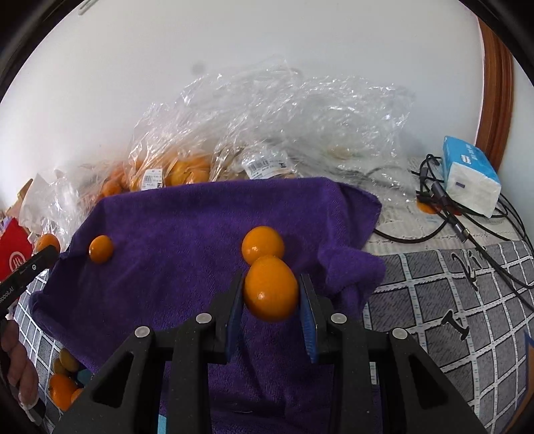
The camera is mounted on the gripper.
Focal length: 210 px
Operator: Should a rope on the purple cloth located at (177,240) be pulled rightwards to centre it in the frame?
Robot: yes
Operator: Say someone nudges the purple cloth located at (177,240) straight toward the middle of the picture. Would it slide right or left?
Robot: right
